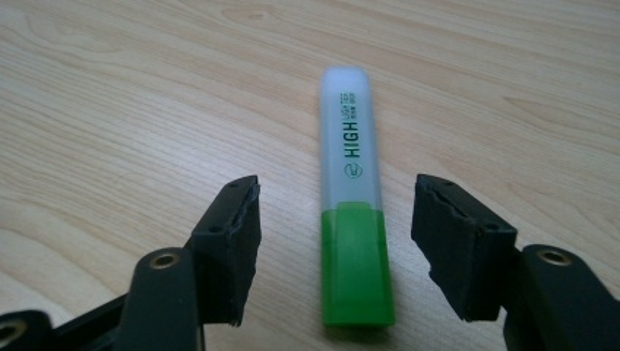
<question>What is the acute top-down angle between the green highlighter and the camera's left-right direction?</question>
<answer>Roughly 89°.</answer>
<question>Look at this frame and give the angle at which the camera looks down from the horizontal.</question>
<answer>Roughly 59°.</answer>
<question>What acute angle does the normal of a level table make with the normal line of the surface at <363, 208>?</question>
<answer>Roughly 4°.</answer>
